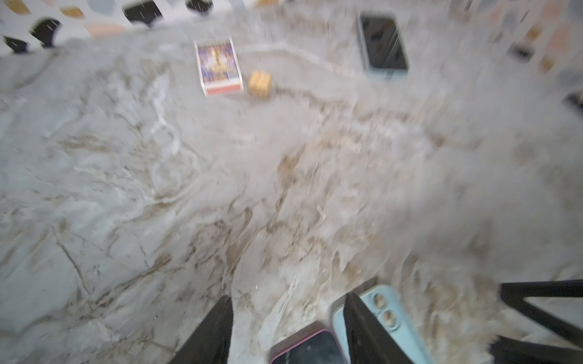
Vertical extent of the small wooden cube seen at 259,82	1.5 cm.
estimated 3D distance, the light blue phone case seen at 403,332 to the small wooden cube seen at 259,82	34.7 cm.
